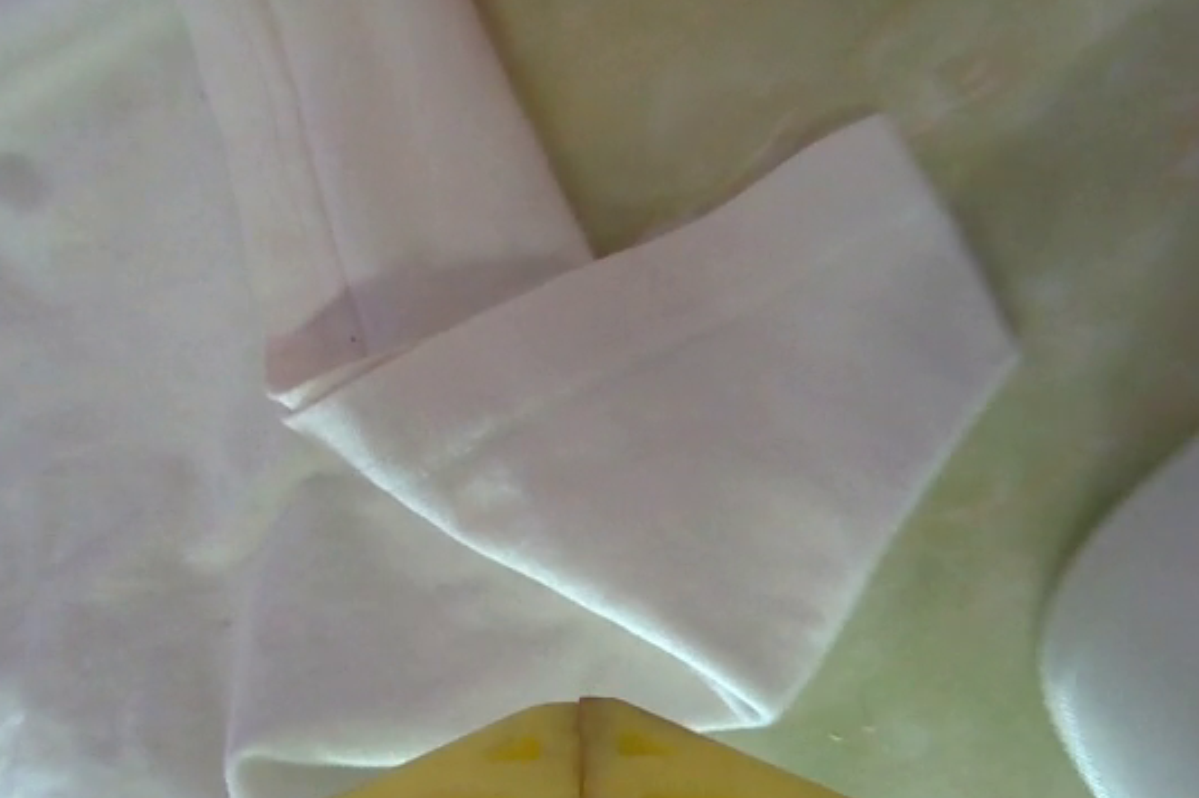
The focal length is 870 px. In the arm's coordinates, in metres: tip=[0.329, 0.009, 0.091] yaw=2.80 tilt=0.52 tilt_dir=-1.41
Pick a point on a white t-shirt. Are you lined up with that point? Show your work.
White t-shirt: pixel (669, 472)
Going straight down, the gripper lands at: (685, 599)
Error right in the image ≈ -0.002 m
Error up in the image ≈ 0.024 m
Image right, in the arm's axes = (cos(yaw), sin(yaw)) = (cos(2.80), sin(2.80)) = (-0.942, 0.335)
Image up, in the arm's axes = (-sin(yaw), cos(yaw)) = (-0.335, -0.942)
Move = error right × image right + error up × image up = -0.002 × (-0.942, 0.335) + 0.024 × (-0.335, -0.942) = (-0.006, -0.023) m
New position = tip + move = (0.329, 0.009) + (-0.006, -0.023) = (0.323, -0.014) m
Length of the move = √((-0.006)² + (-0.023)²) = 0.024 m
Lined up (within 0.02 m)? 0.024 ≥ 0.02, so no
